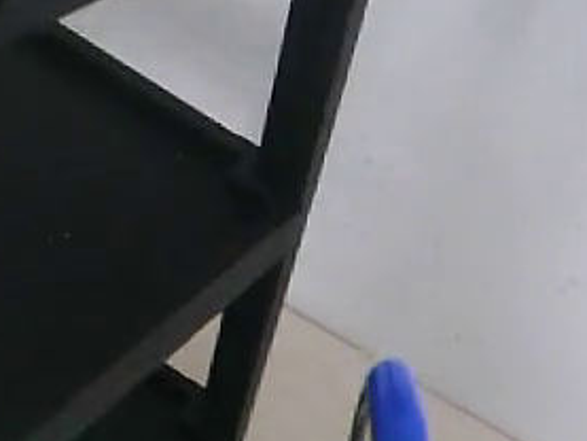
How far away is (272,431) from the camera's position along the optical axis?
1.743 feet

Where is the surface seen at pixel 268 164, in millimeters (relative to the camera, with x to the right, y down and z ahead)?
(-9, -20, 372)

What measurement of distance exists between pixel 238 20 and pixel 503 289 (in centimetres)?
17.6

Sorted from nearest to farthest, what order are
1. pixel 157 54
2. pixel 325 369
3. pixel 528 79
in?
1. pixel 528 79
2. pixel 157 54
3. pixel 325 369

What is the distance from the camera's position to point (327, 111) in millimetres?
347

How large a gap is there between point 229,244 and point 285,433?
198mm

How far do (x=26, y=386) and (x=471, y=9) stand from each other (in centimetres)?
22.7

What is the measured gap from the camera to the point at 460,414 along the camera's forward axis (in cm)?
55.9

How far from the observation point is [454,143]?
461mm

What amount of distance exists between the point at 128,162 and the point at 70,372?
0.095m

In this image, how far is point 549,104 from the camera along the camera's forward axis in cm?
42.3

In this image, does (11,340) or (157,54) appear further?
(157,54)

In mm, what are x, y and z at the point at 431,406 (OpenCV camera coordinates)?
(75, 101, 559)

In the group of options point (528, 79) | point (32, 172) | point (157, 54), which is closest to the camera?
point (32, 172)

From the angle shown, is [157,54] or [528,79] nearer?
[528,79]

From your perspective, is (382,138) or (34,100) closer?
(34,100)

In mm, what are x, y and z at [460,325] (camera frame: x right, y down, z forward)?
(85, 53, 523)

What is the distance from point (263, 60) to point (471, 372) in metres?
0.193

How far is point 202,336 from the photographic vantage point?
1.813ft

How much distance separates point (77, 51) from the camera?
417 millimetres

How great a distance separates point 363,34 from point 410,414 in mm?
358

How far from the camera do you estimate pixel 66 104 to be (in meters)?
0.402

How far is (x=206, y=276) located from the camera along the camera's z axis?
0.350m
